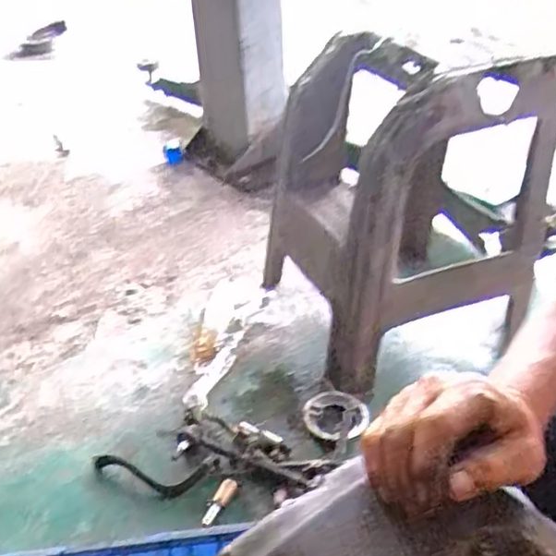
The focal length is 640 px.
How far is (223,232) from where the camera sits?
1844 mm

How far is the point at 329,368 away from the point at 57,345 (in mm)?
610

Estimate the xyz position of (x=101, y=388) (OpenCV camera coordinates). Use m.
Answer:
(-0.373, 0.232, 1.323)

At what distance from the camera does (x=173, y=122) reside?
8.653ft

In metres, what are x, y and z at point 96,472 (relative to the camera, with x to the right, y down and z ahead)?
(-0.336, 0.360, 1.153)

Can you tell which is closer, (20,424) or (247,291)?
(20,424)

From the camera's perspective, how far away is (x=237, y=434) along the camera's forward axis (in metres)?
1.17

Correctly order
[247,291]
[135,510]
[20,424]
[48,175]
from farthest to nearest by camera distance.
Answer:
[48,175]
[247,291]
[20,424]
[135,510]

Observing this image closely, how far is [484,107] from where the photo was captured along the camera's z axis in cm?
114.5

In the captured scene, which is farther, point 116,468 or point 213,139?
point 213,139

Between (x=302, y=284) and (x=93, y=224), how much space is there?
69.1 centimetres

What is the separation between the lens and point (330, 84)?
1.38 metres

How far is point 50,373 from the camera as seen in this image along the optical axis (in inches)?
52.98

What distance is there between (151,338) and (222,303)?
19.4 cm

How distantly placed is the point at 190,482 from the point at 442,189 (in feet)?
3.34

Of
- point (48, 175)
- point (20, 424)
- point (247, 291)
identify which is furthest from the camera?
point (48, 175)

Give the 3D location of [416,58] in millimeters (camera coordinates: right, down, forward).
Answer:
(262, -417, 1275)

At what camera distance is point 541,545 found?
36.9cm

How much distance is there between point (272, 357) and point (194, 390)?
8.10 inches

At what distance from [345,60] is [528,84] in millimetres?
356

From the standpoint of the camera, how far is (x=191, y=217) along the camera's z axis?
193.3 centimetres

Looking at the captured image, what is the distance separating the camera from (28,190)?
202.2cm
